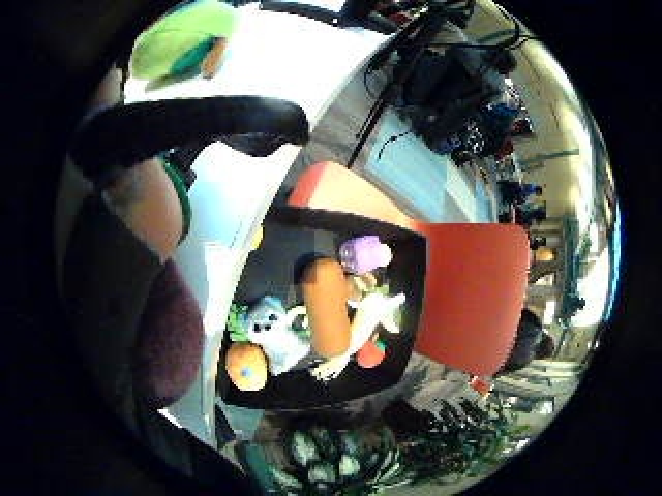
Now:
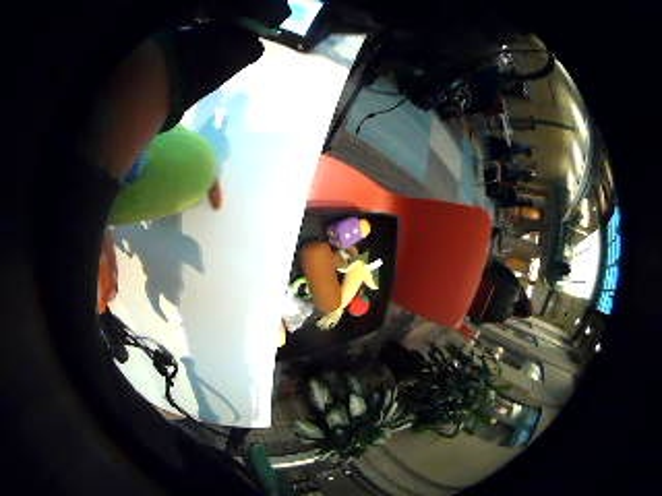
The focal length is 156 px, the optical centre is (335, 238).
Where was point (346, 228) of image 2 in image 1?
[365, 245]
